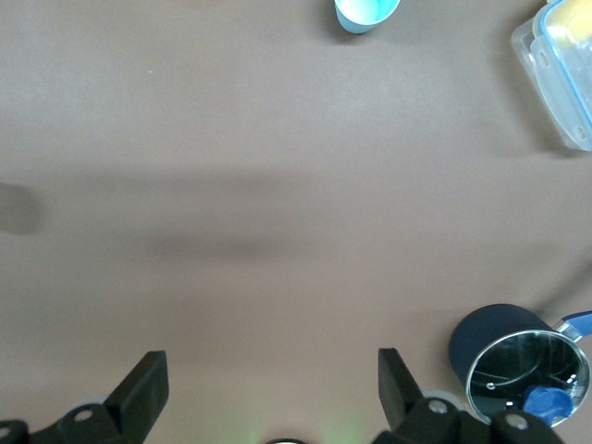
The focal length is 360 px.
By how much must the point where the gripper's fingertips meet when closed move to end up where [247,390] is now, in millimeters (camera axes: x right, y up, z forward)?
(-79, -234, 461)

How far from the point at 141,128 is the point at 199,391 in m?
0.45

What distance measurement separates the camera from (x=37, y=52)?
49.4cm

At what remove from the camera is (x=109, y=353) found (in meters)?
0.62

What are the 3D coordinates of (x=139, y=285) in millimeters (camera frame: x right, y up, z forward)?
(-259, -101, 579)

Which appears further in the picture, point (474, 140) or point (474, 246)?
point (474, 246)

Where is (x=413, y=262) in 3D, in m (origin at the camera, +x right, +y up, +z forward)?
(0.176, -0.060, 0.550)

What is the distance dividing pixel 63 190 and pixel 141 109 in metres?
0.18

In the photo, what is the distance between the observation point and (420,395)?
115 millimetres

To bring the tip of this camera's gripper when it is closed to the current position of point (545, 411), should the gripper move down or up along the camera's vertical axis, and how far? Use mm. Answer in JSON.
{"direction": "down", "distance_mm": 191}

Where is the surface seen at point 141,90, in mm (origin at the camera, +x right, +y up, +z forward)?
(-222, 188, 501)

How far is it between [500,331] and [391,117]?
1.123 feet

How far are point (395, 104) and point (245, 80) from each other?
209 mm

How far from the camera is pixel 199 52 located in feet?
1.59

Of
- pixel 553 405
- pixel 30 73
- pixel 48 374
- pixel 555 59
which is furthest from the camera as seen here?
pixel 48 374

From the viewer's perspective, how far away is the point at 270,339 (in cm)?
59.5

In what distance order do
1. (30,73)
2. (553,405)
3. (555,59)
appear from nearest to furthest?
(555,59) < (553,405) < (30,73)

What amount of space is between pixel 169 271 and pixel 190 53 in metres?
0.33

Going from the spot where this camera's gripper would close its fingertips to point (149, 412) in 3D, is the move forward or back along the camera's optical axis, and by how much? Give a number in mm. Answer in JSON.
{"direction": "back", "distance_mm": 33}

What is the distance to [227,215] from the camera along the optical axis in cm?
54.4

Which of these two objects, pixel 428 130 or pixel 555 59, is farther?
pixel 428 130

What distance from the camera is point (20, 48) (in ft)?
1.62

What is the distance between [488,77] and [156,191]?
19.54 inches

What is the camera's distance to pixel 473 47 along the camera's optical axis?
0.47 meters

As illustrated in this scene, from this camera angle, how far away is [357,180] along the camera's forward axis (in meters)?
0.52

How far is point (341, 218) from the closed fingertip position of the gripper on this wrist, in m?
0.39

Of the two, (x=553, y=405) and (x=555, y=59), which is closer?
(x=555, y=59)
